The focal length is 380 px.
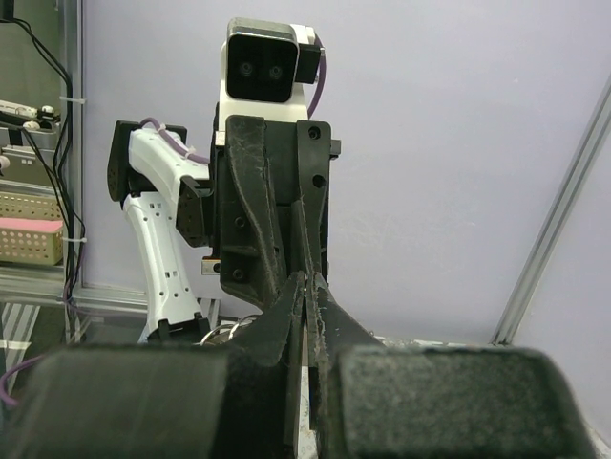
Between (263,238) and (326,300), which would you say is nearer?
(326,300)

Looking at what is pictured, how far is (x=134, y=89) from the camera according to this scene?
65.3 centimetres

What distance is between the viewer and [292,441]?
7.2 cm

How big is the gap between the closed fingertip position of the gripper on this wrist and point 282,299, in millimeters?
38

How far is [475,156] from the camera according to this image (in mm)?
782

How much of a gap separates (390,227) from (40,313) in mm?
730

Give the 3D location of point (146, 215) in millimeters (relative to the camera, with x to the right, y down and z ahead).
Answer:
(-222, -25, 510)

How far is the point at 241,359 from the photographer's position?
0.035m

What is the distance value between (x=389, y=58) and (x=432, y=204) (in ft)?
1.017

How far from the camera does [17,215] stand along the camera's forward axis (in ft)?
3.128

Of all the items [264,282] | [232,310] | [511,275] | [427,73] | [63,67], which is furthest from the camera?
[511,275]

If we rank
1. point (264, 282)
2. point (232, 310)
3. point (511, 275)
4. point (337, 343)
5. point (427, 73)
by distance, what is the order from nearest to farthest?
point (337, 343) → point (264, 282) → point (427, 73) → point (232, 310) → point (511, 275)

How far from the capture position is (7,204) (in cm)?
94.8

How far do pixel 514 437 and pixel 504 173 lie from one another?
0.887 m

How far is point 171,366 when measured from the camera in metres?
0.033

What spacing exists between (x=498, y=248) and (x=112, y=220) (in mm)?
847

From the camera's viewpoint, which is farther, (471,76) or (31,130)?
(471,76)

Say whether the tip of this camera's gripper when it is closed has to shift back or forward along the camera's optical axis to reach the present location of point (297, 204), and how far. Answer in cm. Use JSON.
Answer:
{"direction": "forward", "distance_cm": 4.4}

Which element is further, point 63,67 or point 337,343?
point 63,67

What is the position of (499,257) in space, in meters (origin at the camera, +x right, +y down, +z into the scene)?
(0.453, 0.057, 0.882)

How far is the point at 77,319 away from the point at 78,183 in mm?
270

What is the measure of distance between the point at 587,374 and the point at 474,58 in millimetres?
663

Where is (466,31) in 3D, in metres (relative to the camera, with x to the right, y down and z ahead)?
(0.294, -0.378, 0.689)

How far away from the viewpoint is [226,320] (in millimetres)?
815

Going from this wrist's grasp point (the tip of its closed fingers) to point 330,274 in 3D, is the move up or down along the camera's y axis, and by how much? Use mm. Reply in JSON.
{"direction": "down", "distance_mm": 74}

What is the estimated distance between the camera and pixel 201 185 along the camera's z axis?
1.188ft

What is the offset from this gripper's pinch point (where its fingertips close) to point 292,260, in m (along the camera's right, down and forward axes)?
(-0.007, -0.006, 0.026)
